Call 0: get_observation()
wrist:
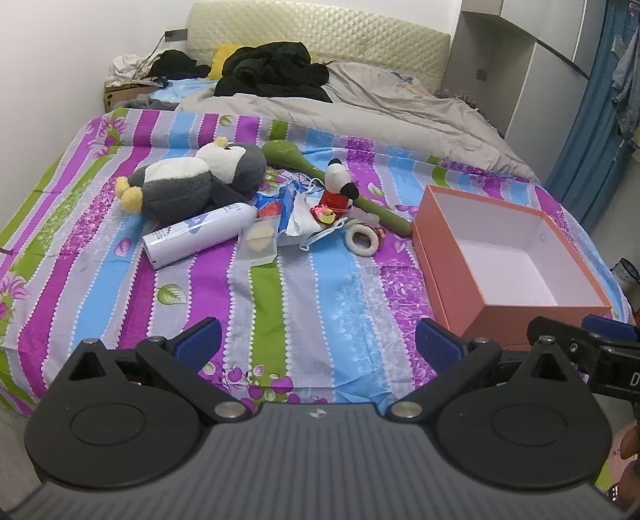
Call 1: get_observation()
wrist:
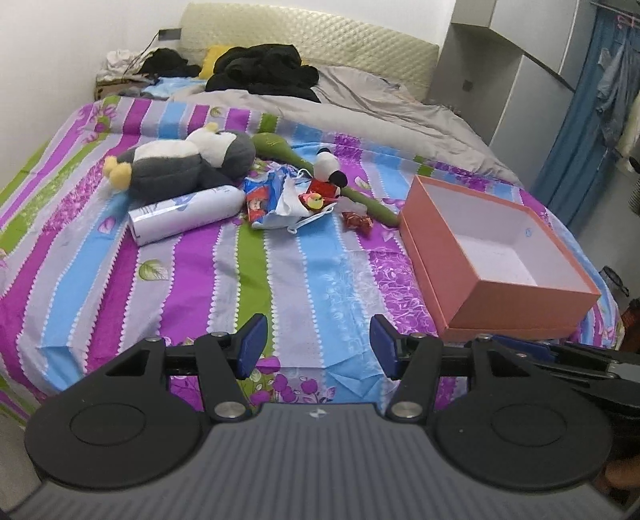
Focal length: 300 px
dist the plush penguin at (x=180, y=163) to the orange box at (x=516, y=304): 0.589 metres
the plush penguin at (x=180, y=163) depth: 0.482 metres
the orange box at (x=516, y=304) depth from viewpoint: 0.352 metres
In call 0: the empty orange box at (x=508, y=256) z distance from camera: 0.609 metres
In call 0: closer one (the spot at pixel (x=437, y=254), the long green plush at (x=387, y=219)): The spot at pixel (x=437, y=254)
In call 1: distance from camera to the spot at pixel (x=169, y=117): 0.725 metres
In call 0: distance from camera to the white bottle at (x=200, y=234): 0.475 metres
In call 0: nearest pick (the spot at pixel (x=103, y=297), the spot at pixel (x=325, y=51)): The spot at pixel (x=103, y=297)
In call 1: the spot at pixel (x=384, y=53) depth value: 1.741 metres
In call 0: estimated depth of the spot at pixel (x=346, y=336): 0.411 metres
